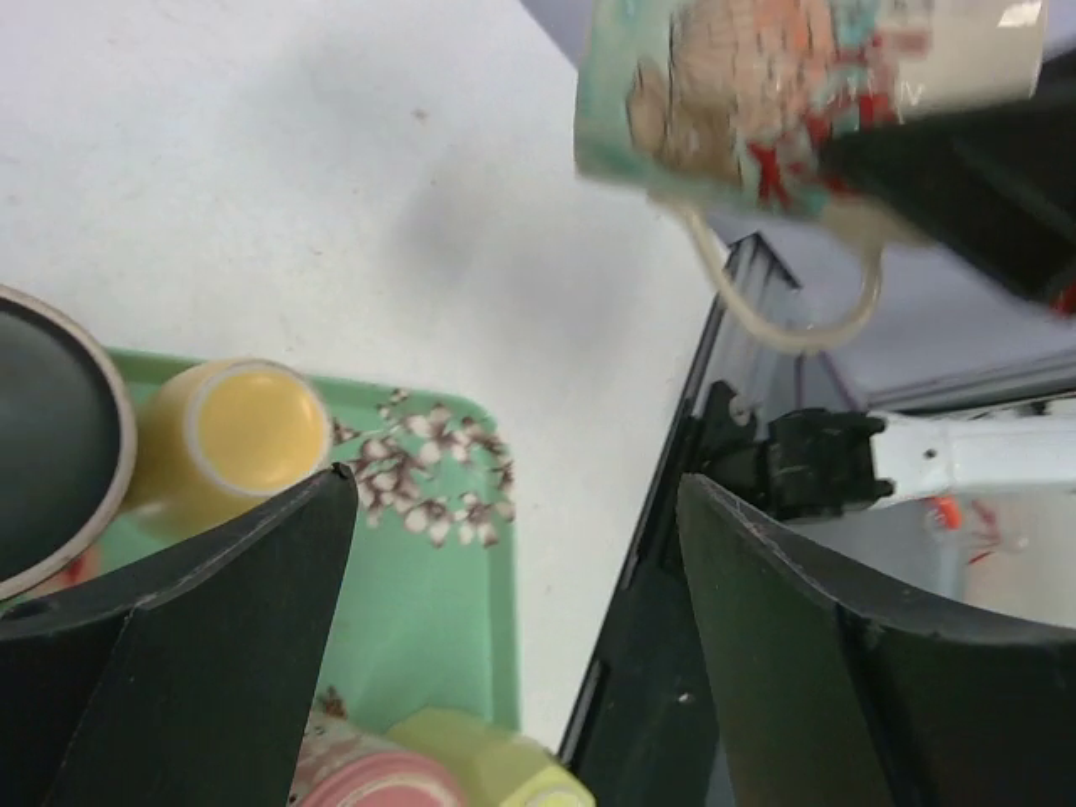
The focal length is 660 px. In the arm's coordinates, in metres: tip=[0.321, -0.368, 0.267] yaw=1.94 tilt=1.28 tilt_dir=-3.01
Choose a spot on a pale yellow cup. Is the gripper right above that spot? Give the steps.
Pale yellow cup: at (237, 429)
Spot straight below the gripper: (226, 557)
Gap right in the image ≈ -0.028 m
Gap up in the image ≈ 0.039 m
Image right, in the arm's axes = (cos(yaw), sin(yaw)) = (cos(1.94), sin(1.94)) = (-0.361, 0.933)
Image up, in the arm's axes = (-sin(yaw), cos(yaw)) = (-0.933, -0.361)
Move = gap right × image right + gap up × image up = -0.028 × (-0.361, 0.933) + 0.039 × (-0.933, -0.361) = (-0.026, -0.040) m
New position = tip + move = (0.321, -0.368) + (-0.026, -0.040) = (0.295, -0.408) m
Distance to move = √((-0.026)² + (-0.040)²) = 0.048 m
Lined up (within 0.02 m)? 0.048 ≥ 0.02, so no
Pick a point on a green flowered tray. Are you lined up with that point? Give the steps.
Green flowered tray: at (424, 626)
Spot straight below the gripper: (226, 557)
Gap right in the image ≈ 0.116 m
Gap up in the image ≈ -0.032 m
Image right, in the arm's axes = (cos(yaw), sin(yaw)) = (cos(1.94), sin(1.94)) = (-0.361, 0.933)
Image up, in the arm's axes = (-sin(yaw), cos(yaw)) = (-0.933, -0.361)
Move = gap right × image right + gap up × image up = 0.116 × (-0.361, 0.933) + (-0.032) × (-0.933, -0.361) = (-0.012, 0.120) m
New position = tip + move = (0.321, -0.368) + (-0.012, 0.120) = (0.309, -0.248) m
Distance to move = √((-0.012)² + 0.120²) = 0.121 m
Lined up (within 0.02 m)? 0.121 ≥ 0.02, so no
